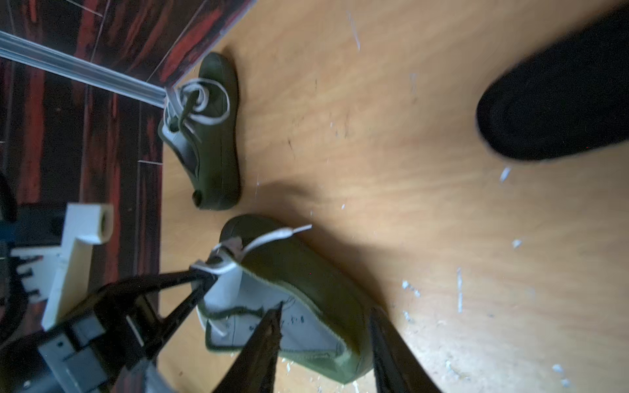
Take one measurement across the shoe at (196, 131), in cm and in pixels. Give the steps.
Physical size ≈ 12.6 cm
Edge pixels: (158, 132), (234, 131)
Apparent size = √((234 − 158)² + (132 − 131)²) = 76 px
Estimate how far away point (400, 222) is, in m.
0.197
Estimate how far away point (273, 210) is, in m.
0.309
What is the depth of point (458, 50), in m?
0.175
